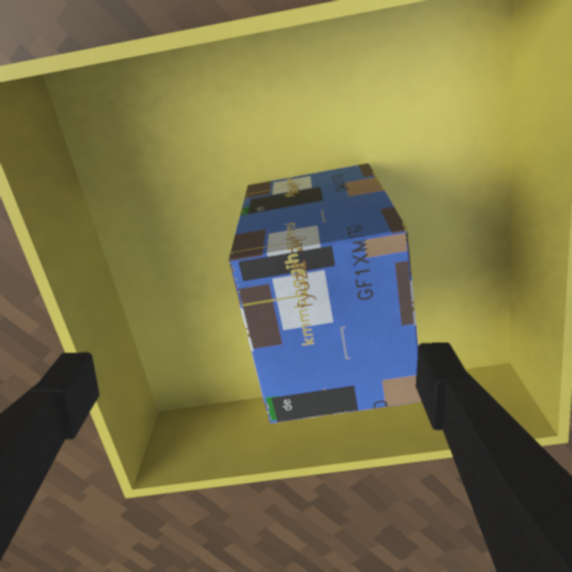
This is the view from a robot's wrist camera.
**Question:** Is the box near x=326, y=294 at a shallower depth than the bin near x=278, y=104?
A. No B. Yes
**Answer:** B. Yes

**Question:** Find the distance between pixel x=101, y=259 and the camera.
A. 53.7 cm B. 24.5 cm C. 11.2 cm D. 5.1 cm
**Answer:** B. 24.5 cm

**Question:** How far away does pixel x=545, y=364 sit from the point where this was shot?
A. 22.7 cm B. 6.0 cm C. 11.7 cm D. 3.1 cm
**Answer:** A. 22.7 cm

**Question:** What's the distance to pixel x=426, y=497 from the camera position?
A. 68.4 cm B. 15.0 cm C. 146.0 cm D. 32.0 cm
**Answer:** D. 32.0 cm

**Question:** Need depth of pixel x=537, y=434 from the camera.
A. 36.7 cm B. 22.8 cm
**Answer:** B. 22.8 cm

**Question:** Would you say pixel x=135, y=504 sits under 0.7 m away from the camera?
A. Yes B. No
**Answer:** A. Yes

